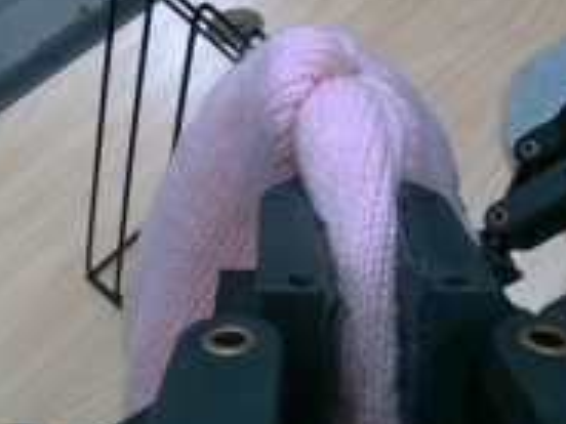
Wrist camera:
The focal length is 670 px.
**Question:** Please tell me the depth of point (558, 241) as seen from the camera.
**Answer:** about 40.9 cm

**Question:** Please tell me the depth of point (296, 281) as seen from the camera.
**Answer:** about 8.0 cm

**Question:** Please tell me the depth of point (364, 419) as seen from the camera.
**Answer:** about 8.6 cm

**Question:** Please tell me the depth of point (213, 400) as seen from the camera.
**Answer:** about 6.2 cm

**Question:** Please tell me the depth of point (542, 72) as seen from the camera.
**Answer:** about 49.1 cm

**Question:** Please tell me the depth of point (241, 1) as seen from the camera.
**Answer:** about 58.7 cm

